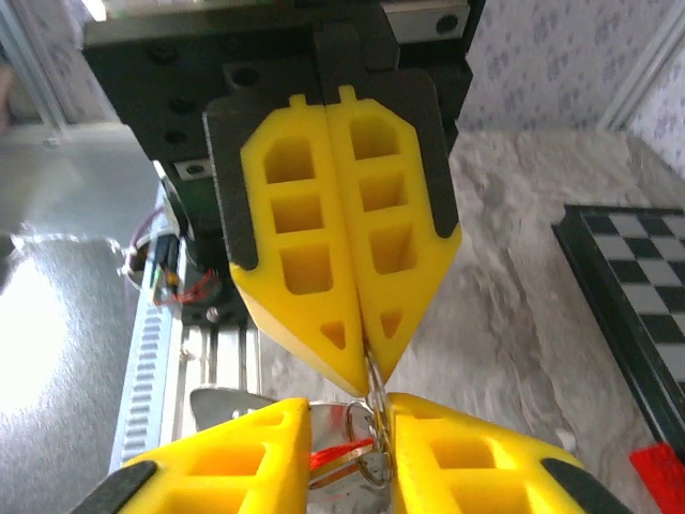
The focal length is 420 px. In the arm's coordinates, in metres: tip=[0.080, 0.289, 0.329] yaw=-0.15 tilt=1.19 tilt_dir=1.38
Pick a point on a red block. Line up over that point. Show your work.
Red block: pixel (657, 465)
Going straight down, the gripper lands at: (348, 415)
Offset right in the picture ≈ 0.310 m
Offset up in the picture ≈ 0.077 m (as if seen from straight overhead; perspective puts the point's pixel below the landing spot)
Picture right, in the arm's axes = (cos(yaw), sin(yaw)) = (cos(-0.15), sin(-0.15)) = (0.989, -0.149)
Picture up, in the arm's axes = (-sin(yaw), cos(yaw)) = (0.149, 0.989)
Move = offset right × picture right + offset up × picture up = 0.310 × (0.989, -0.149) + 0.077 × (0.149, 0.989) = (0.318, 0.030) m
New position = tip + move = (0.080, 0.289) + (0.318, 0.030) = (0.398, 0.319) m
Distance to move = √(0.318² + 0.030²) = 0.319 m
Already lined up (within 0.02 m)? 0.319 ≥ 0.02, so no
